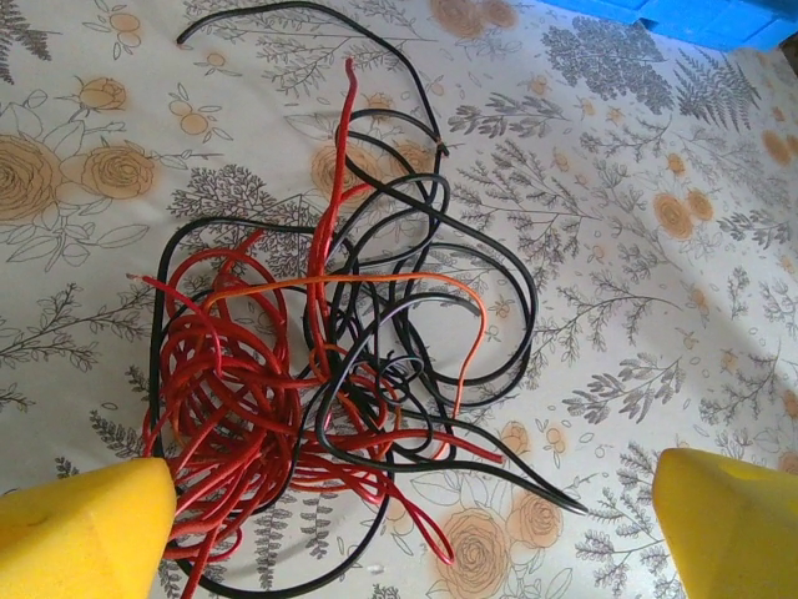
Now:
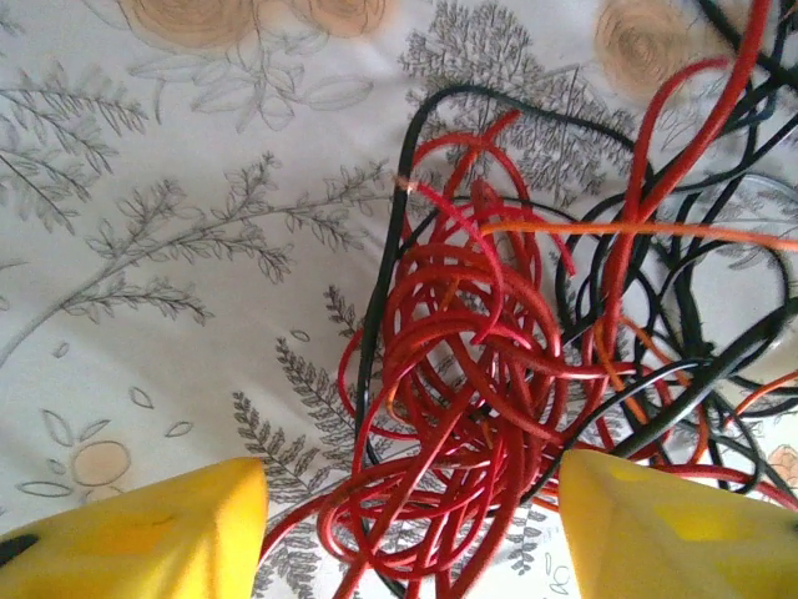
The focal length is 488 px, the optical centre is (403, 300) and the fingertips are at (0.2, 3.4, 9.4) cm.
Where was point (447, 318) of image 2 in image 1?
[192, 363]
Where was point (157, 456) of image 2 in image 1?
out of view
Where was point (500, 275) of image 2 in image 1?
[211, 325]
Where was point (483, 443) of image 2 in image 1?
[244, 445]
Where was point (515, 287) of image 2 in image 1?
[232, 332]
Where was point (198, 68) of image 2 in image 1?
[10, 232]
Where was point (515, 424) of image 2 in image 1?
[260, 426]
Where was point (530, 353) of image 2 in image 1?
[258, 375]
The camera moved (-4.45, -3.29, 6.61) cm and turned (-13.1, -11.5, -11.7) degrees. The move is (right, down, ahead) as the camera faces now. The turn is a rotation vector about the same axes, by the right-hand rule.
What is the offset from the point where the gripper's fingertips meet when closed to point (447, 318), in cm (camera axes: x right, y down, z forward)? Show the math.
In image 1: (192, 363)
Lens distortion: small
Corrected for the turn = (192, 363) rotated by (13.1, 11.5, 11.7) degrees = (303, 219)
Shift in x = 303 - 447 = -144 px
Pixels from centre = 303 - 403 = -100 px
Depth = (focal length · move right - pixels from centre · move ahead) / shift = (488 · (-4.45) - (-100) · 6.61) / (-144) = (-2171.6 - (-661)) / (-144) = -1510.6 / (-144) = 10.5 cm
Right of the camera = (x - centre x) · depth / focal length = (447 - 403) · 10.5 / 488 = 0.9 cm
Down from the camera = (y - centre y) · depth / focal length = (318 - 300) · 10.5 / 488 = 0.4 cm
From the fingertips = (right, down, depth) - fingertips = (0.9, 0.4, 10.5) - (0.2, 3.4, 9.4) = (0.7, -3.0, 1.1) cm
Is that point where the fingertips would close? no
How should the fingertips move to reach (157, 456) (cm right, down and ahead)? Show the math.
In image 1: out of view, so can't triangulate
Depth by eye ≈ 12.3 cm
Right of the camera = (x - centre x) · depth / focal length = (157 - 403) · 12.3 / 488 = -6.2 cm
Down from the camera = (y - centre y) · depth / focal length = (456 - 300) · 12.3 / 488 = 3.9 cm
From the fingertips = (right, down, depth) - fingertips = (-6.2, 3.9, 12.3) - (0.2, 3.4, 9.4) = (-6.4, 0.5, 2.9) cm
Is that point where the fingertips would close? no
